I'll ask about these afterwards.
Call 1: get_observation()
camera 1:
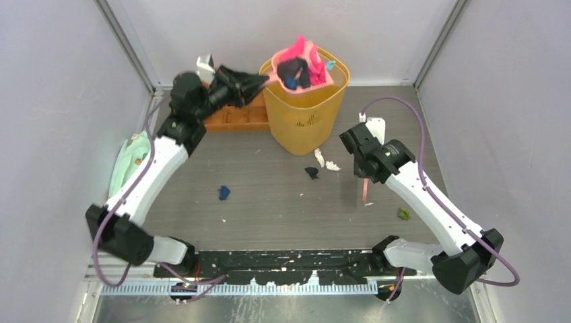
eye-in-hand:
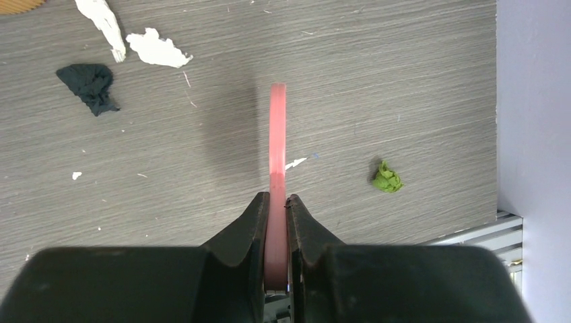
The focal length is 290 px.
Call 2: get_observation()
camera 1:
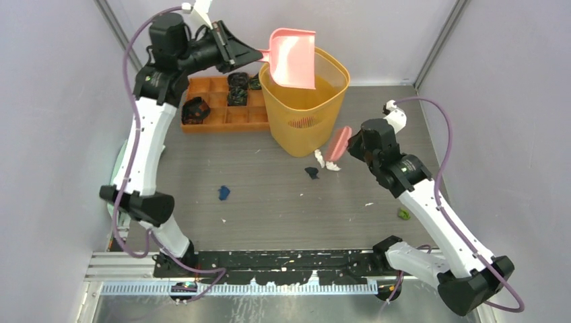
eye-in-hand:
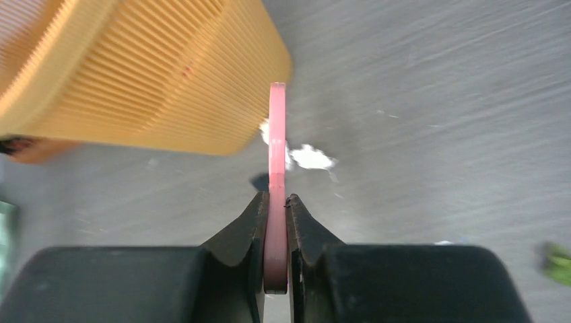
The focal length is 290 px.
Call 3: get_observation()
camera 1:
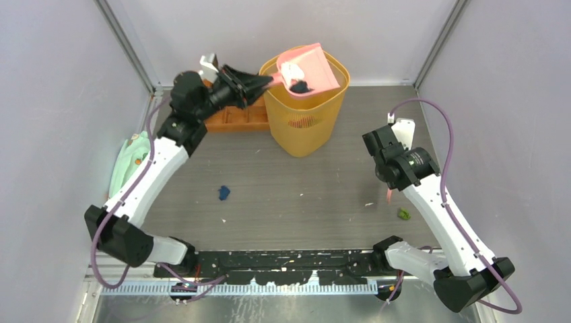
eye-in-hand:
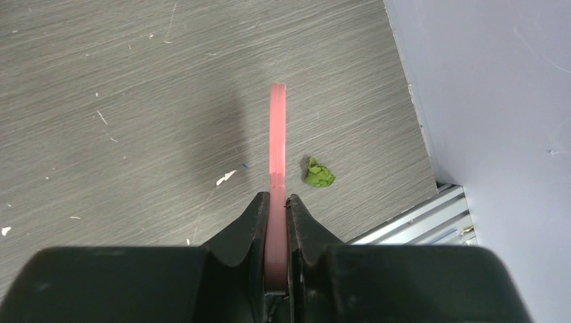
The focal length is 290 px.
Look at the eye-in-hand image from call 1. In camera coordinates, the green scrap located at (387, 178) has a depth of 34.2 cm.
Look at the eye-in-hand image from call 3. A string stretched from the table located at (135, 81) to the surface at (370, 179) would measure 31.9 cm.
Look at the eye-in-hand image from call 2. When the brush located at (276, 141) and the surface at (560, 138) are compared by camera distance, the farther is the surface at (560, 138).
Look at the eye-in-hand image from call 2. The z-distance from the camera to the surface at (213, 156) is 45.8 cm.
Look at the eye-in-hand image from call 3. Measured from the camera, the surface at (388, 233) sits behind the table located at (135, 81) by 10.4 cm.
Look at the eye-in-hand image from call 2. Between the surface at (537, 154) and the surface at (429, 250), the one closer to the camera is the surface at (429, 250).
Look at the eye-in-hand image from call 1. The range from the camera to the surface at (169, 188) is 32.2 cm.
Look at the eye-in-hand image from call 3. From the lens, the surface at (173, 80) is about 32.9 cm away.
